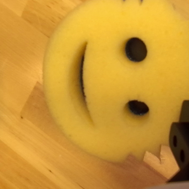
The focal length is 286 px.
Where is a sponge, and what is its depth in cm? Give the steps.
Pixel: (110, 81)
Opposite edges: (70, 139), (173, 6)
Size in the image = sqrt((173 - 70)^2 + (139 - 6)^2) = 168 px
Actual size: about 10.0 cm
Depth = focal length * actual size / size in the image = 286 * 10.0 / 168 = 17.0 cm
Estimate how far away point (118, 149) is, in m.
0.186
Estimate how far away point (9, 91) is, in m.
0.246
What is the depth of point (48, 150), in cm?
24.9
